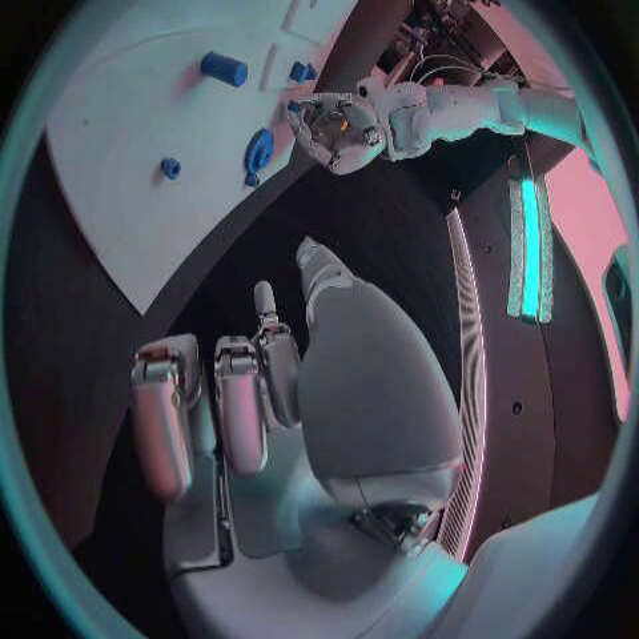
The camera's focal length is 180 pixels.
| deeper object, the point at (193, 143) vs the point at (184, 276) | The point at (184, 276). |
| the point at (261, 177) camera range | 30 cm. |
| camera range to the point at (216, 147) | 15 cm. |
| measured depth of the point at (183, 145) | 11 cm. |
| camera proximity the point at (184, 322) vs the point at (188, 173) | The point at (188, 173). |
